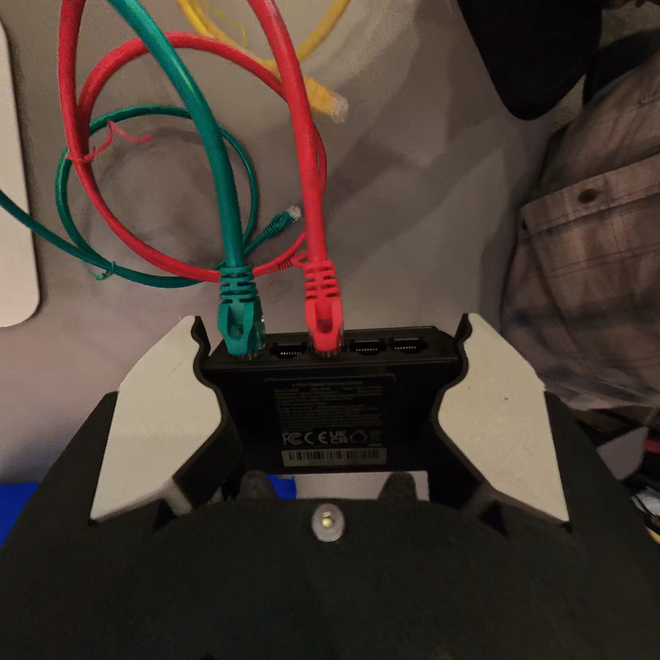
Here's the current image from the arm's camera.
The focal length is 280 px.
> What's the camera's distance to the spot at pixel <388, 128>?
27.0 centimeters.
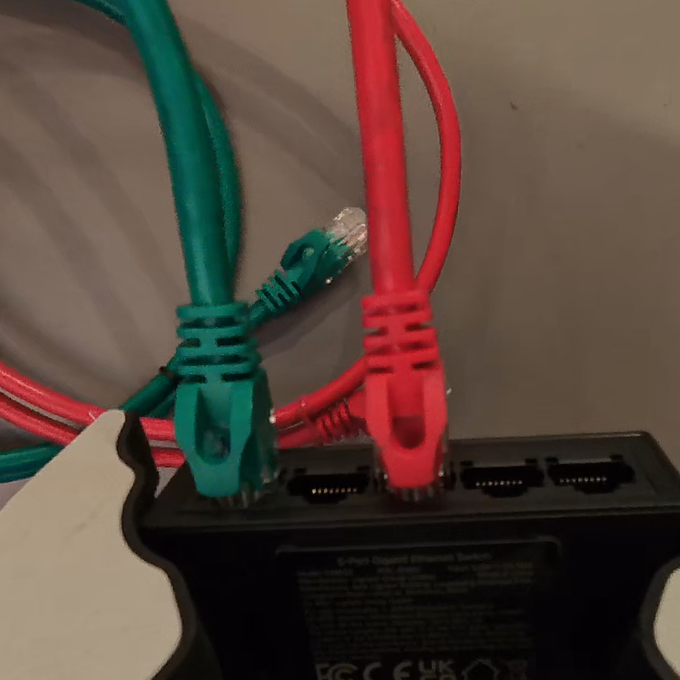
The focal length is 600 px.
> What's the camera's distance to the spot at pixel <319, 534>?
8.6 centimeters.
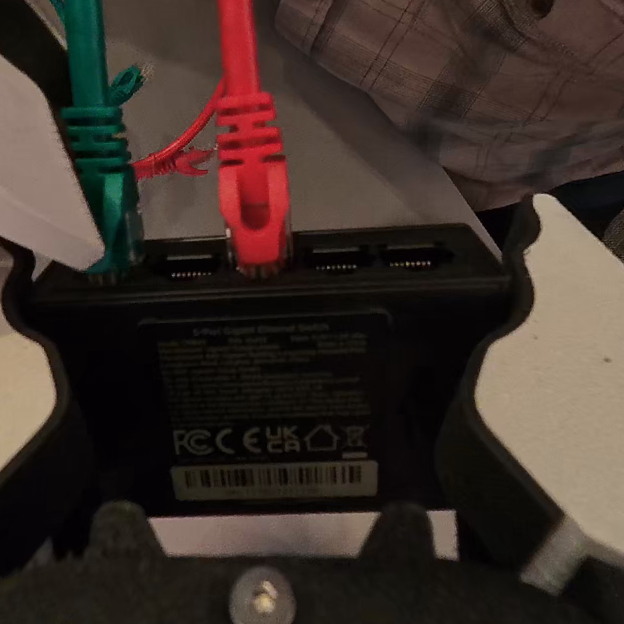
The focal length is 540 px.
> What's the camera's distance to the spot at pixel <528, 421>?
7.5 centimeters.
